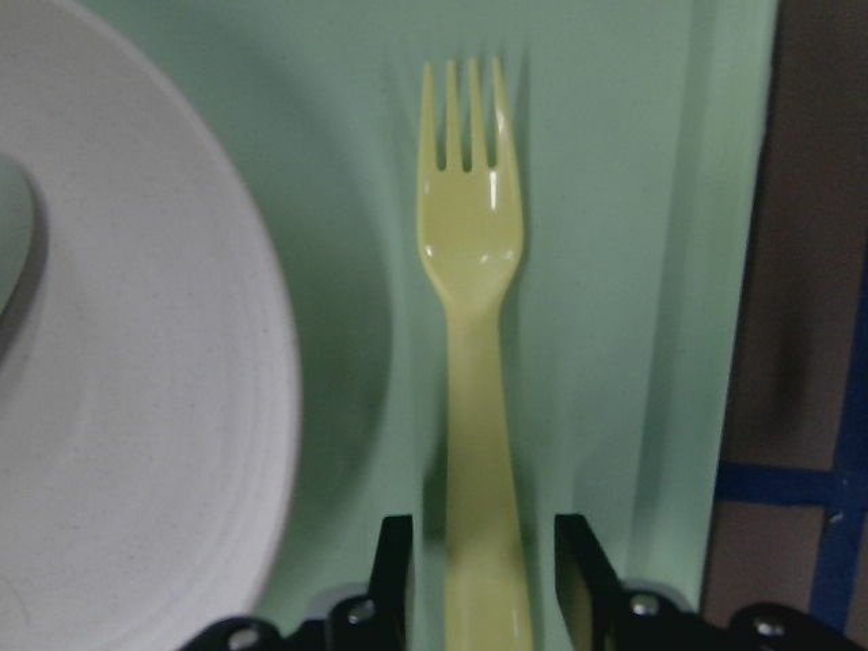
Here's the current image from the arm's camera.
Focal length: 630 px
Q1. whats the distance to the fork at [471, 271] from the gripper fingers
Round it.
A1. 0.07 metres

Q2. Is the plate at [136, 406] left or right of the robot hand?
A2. left

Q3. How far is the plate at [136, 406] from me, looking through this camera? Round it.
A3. 0.17 metres

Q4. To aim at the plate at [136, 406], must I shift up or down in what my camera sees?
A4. up

